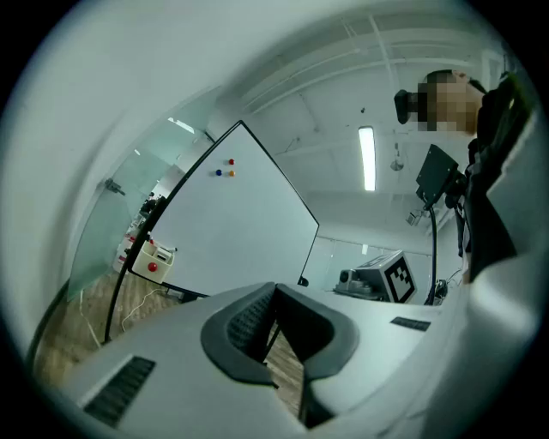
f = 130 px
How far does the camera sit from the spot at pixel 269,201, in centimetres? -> 80.2cm
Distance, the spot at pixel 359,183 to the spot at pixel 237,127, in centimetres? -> 335.3cm
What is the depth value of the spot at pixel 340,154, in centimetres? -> 248.4cm
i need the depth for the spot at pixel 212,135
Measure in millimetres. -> 1701mm
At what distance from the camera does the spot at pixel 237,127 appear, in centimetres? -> 60.1cm
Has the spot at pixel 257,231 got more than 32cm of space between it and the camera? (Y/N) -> Y
